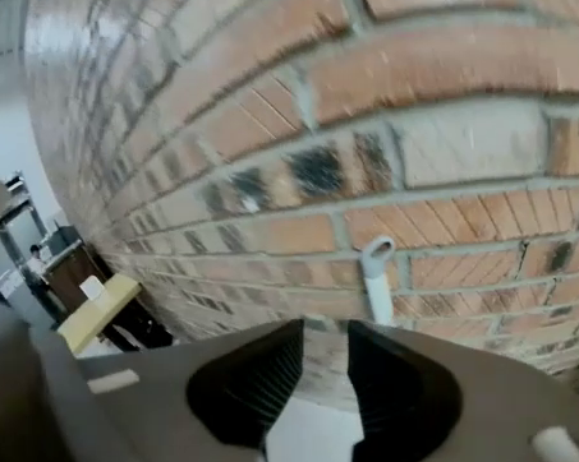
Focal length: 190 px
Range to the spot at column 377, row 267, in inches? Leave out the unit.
7.0
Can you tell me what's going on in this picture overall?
A wide-angle, slightly blurry view shows a gripper with two black fingers in front of a large brick wall that fills most of the frame. A pale object with a ring-shaped end is seen against the wall, just above the fingers. Off to the left is part of a room with a yellowish bench or table and some other furniture and equipment.
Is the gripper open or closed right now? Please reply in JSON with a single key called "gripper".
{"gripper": "open"}
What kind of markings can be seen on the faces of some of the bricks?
Some of the bricks have diagonal grooves or lines across them, and a few have dark, blackened patches.
